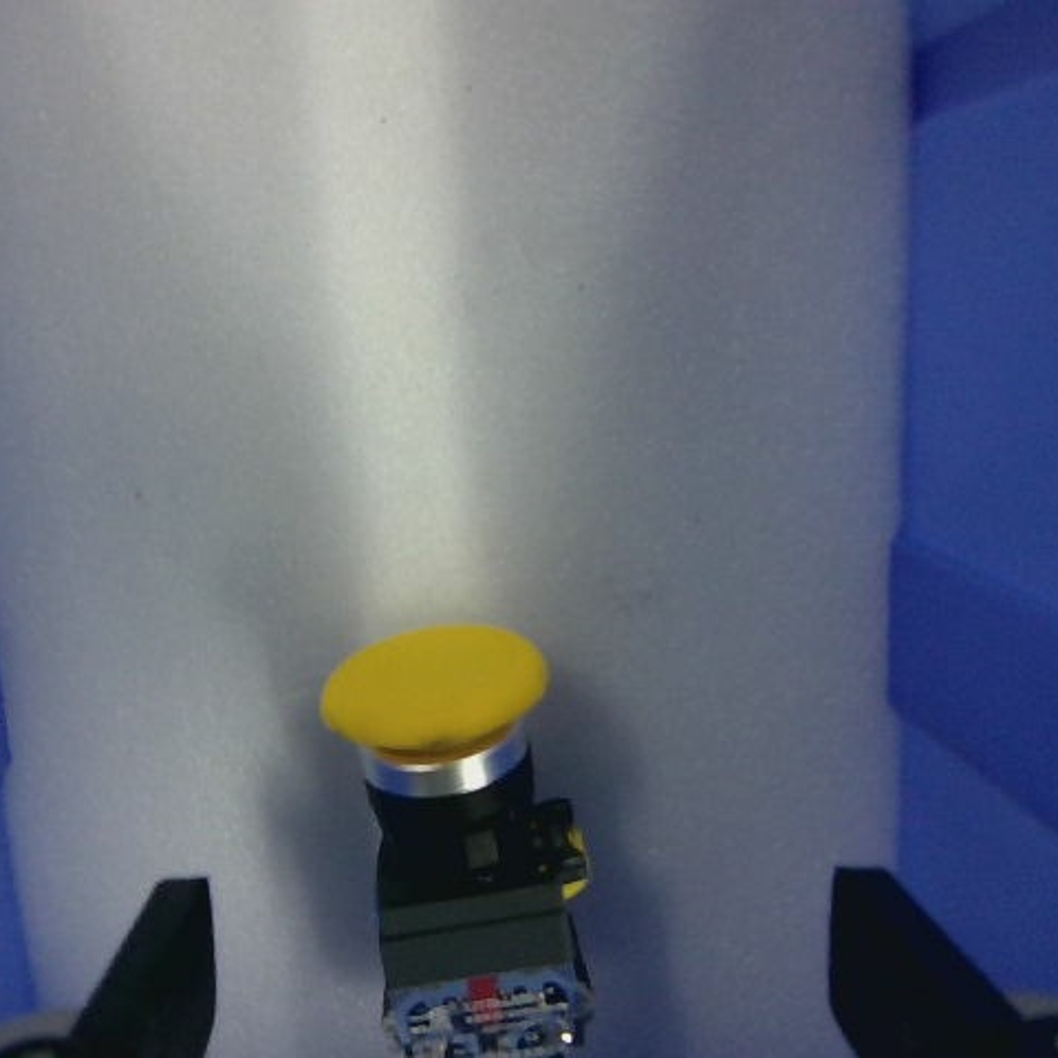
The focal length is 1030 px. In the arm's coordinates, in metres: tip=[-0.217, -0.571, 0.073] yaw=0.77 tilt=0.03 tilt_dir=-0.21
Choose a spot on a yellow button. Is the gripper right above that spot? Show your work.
Yellow button: pixel (433, 688)
Spot straight below the gripper: (510, 865)
Error right in the image ~ -0.012 m
Error up in the image ~ 0.028 m
Image right, in the arm's axes = (cos(yaw), sin(yaw)) = (cos(0.77), sin(0.77)) = (0.718, 0.696)
Image up, in the arm's axes = (-sin(yaw), cos(yaw)) = (-0.696, 0.718)
Move = error right * image right + error up * image up = -0.012 * (0.718, 0.696) + 0.028 * (-0.696, 0.718) = (-0.028, 0.012) m
Target = tip + move = (-0.217, -0.571) + (-0.028, 0.012) = (-0.245, -0.559) m
Length of the move = sqrt((-0.028)**2 + 0.012**2) = 0.030 m
Lined up (within 0.02 m)? 0.030 >= 0.02, so no
